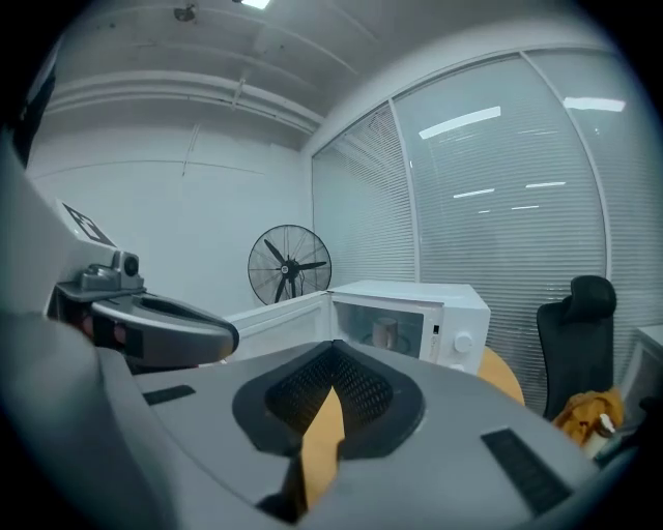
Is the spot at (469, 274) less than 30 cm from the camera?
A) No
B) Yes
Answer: A)
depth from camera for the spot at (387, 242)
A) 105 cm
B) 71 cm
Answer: A)
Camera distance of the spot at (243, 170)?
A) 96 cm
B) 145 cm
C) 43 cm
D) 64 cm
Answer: B)
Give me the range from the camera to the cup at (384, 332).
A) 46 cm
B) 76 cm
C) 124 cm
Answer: A)
